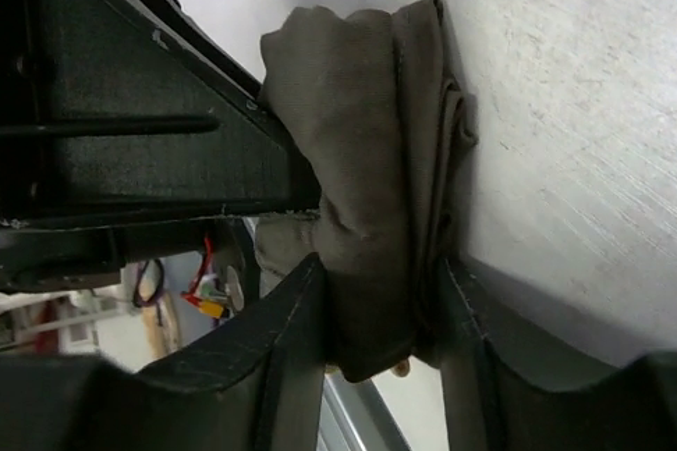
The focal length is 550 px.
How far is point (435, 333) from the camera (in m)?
0.089
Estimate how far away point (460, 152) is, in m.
0.138
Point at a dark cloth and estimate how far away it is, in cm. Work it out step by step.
Location: (362, 89)
Edges: (358, 379), (369, 10)
Apparent size = √((369 - 358)² + (379 - 10)²) = 369 px
Real size ≈ 9.2 cm
Distance from the camera = focal length × real size / apparent size = 550 × 9.2 / 369 = 13.7 cm
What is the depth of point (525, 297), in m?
0.127
